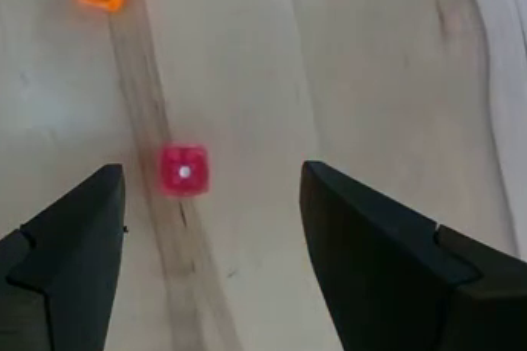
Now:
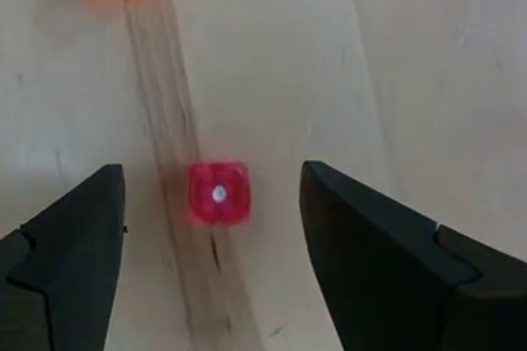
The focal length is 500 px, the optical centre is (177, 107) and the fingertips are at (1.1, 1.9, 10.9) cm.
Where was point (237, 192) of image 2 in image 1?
[199, 170]
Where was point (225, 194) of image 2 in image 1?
[189, 172]
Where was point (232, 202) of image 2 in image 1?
[196, 177]
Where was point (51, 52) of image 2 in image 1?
[49, 57]
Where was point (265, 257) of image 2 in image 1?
[222, 215]
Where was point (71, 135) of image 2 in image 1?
[67, 123]
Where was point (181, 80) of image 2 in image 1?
[154, 77]
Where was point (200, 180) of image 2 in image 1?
[171, 160]
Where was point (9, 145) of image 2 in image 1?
[18, 132]
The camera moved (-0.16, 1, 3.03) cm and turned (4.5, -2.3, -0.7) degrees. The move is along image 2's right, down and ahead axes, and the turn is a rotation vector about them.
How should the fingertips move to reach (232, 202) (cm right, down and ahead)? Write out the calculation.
In image 1: (196, 177)
Lens distortion: small
Without the rotation = (196, 177) rotated by (-4.5, 2.3, 0.7) degrees = (215, 218)
Disparity in x = 215 − 232 = -17 px
Pixels from centre = 215 − 177 = 38 px
Depth = (focal length × move right − pixels from centre × move ahead) / disparity = (500 × (-0.16) − 38 × 3.03) / (-17) = (-80 − 115.14) / (-17) = -195.14 / (-17) = 11.5 cm
Right of the camera = (x − centre x) × depth / focal length = (232 − 177) × 11.5 / 500 = 1.3 cm
Down from the camera = (y − centre y) × depth / focal length = (202 − 107) × 11.5 / 500 = 2.2 cm
Offset = (right, down, depth) − fingertips = (1.3, 2.2, 11.5) − (1.1, 1.9, 10.9) = (0.2, 0.3, 0.6) cm
If I closed now, would that point be between the fingertips? yes
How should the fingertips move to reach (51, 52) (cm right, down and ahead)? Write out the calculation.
In image 1: (49, 57)
Lens distortion: small
Without the rotation = (49, 57) rotated by (-4.5, 2.3, 0.7) degrees = (71, 95)
Disparity in y = 95 − 52 = 43 px
Pixels from centre = 95 − 107 = -12 px
Depth = (focal length × move down − pixels from centre × move ahead) / disparity = (500 × 1 − (-12) × 3.03) / 43 = (500 − (-36.36)) / 43 = 536.36 / 43 = 12.5 cm
Right of the camera = (x − centre x) × depth / focal length = (51 − 177) × 12.5 / 500 = -3.1 cm
Down from the camera = (y − centre y) × depth / focal length = (52 − 107) × 12.5 / 500 = -1.4 cm
Offset = (right, down, depth) − fingertips = (-3.1, -1.4, 12.5) − (1.1, 1.9, 10.9) = (-4.2, -3.3, 1.6) cm
If I closed now, would that point be between the fingertips? no
